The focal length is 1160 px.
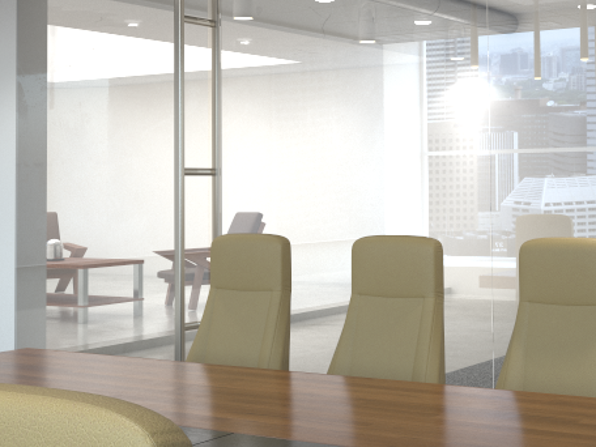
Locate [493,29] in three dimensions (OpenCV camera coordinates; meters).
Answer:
(1.13, -1.13, 6.62)

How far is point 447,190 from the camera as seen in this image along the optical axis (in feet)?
22.4

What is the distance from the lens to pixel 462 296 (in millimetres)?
6802

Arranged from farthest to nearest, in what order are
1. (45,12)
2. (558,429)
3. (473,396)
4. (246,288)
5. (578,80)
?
(45,12)
(578,80)
(246,288)
(473,396)
(558,429)

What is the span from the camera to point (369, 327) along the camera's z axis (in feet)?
16.5

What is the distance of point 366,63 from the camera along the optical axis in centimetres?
713

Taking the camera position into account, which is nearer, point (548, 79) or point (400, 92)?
point (548, 79)

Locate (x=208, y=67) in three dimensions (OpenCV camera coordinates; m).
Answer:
(-0.61, -1.06, 7.87)

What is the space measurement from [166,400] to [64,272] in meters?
4.80

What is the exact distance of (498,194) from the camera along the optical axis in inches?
261

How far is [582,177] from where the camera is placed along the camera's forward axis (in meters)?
6.33

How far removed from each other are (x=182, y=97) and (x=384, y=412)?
4381 mm

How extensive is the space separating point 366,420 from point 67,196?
543cm

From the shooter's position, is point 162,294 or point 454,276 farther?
point 162,294

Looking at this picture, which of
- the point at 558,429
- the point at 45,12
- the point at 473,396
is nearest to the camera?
the point at 558,429

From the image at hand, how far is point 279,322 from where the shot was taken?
17.5 ft

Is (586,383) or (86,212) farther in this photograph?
(86,212)

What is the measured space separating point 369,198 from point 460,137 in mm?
732

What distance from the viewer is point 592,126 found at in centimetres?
629

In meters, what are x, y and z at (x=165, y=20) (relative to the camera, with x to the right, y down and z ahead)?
(-0.92, -1.42, 8.08)

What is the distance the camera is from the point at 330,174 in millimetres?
7315

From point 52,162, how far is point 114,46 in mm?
1027

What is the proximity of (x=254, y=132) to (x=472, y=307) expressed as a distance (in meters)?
1.92
